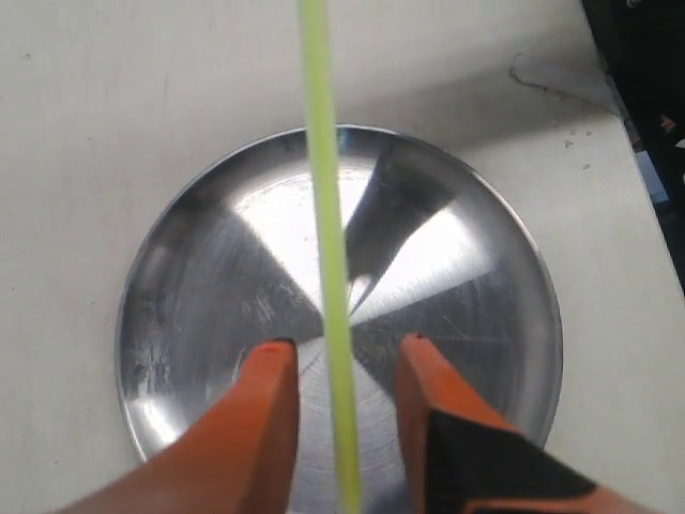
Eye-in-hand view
| the spot at column 606, row 215/the spot at column 681, row 154 closer to camera | spot at column 606, row 215 |
